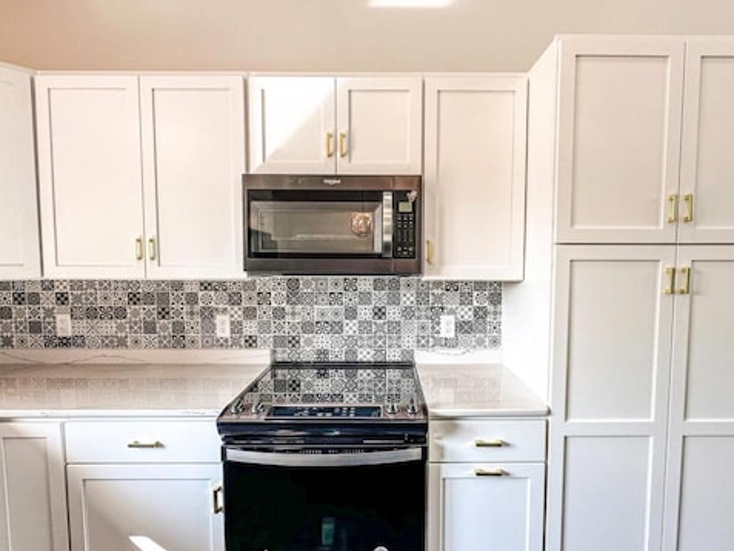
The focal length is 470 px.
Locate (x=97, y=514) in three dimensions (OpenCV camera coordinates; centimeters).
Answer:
(-100, 89, 180)

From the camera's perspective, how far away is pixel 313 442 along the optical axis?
5.43ft

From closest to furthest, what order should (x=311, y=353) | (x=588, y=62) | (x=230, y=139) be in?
(x=588, y=62), (x=230, y=139), (x=311, y=353)

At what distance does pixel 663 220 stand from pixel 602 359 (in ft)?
1.78

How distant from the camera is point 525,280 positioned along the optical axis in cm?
199

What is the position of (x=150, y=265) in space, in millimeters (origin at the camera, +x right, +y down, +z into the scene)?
(-924, -42, 2071)

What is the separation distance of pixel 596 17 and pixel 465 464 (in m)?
2.10

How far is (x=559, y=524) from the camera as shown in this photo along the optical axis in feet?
5.68

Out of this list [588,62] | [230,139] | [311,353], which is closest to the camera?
[588,62]

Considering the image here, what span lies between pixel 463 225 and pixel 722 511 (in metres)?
1.47

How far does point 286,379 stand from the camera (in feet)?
6.99

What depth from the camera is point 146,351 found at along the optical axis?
2373 mm

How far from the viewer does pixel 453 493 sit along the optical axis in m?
1.74

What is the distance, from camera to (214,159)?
203 centimetres

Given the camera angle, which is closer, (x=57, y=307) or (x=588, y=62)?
(x=588, y=62)

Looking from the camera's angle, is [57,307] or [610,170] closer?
[610,170]

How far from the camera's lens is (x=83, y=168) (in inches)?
80.8

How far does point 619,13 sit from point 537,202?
3.70 ft

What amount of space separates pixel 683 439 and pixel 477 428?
0.76 m

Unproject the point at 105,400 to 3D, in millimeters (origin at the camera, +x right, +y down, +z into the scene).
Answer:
(-997, 481, 1853)

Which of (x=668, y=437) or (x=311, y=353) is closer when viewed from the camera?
(x=668, y=437)

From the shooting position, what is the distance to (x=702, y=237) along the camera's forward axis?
163 centimetres

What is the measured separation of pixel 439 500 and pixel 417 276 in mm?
875
